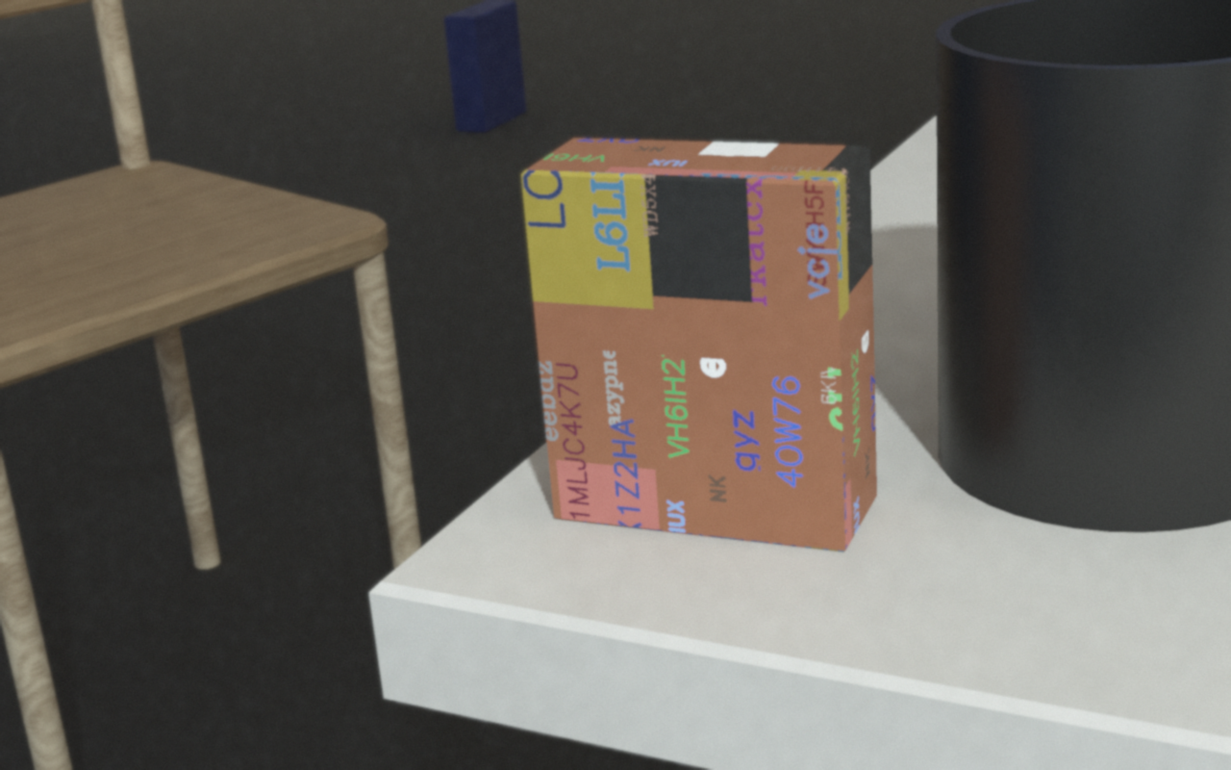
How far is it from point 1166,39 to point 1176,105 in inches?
2.92

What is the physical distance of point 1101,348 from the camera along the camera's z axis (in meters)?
0.359

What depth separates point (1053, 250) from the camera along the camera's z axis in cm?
35.6

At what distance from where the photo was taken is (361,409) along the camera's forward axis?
2.384 m

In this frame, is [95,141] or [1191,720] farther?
[95,141]

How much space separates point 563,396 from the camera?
38.5 centimetres

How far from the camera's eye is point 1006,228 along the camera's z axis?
362 millimetres

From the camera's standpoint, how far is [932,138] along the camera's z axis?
67.5 centimetres

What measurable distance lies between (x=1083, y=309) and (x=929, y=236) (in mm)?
211

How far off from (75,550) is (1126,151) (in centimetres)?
187.2

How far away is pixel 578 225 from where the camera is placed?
367mm

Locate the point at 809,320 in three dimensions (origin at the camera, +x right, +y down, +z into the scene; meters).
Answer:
(0.039, -0.013, 0.356)

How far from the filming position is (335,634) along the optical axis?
5.996 feet

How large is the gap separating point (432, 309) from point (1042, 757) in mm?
2452

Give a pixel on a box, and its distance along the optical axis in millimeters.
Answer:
[707,336], 366 millimeters

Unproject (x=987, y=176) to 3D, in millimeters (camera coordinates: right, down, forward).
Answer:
(76, -42, 362)

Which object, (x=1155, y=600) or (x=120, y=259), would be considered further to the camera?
(x=120, y=259)

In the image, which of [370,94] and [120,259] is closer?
[120,259]
